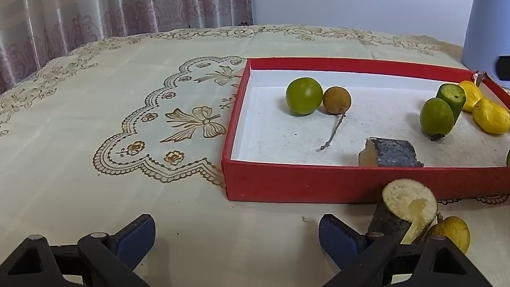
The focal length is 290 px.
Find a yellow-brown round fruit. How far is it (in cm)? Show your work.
Pixel: (337, 100)
Edges: (337, 86), (337, 114)
Size in the image = 114 - 86 = 28 px
Physical size ≈ 2.5 cm
Distance = focal length · physical size / size in the image = 290 · 2.5 / 28 = 25.9 cm
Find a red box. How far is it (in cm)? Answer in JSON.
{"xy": [258, 182], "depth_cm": 17.2}
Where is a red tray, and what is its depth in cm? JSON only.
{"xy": [299, 180], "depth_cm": 16.5}
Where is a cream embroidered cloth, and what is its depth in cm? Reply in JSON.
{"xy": [112, 135], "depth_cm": 26.9}
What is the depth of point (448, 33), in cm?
91.7
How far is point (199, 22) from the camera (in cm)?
113.1
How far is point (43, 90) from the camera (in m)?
0.41
